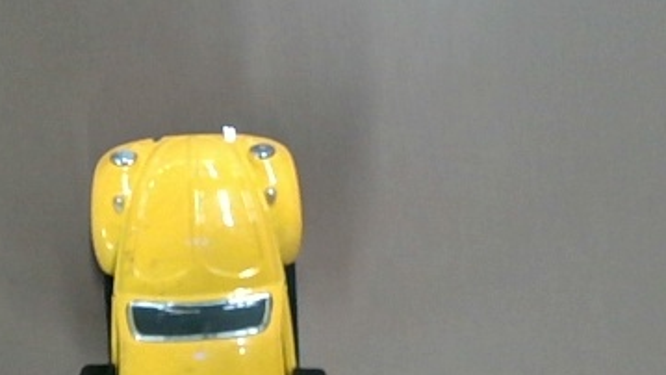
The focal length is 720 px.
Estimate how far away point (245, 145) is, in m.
0.161
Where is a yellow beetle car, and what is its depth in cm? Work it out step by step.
Pixel: (195, 214)
Edges: (112, 358), (295, 358)
Size in pixels = 295 - 112 = 183 px
Real size: about 3.9 cm
Depth = focal length * real size / size in pixels = 720 * 3.9 / 183 = 15.3 cm
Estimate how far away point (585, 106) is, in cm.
17.9
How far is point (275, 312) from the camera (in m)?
0.149
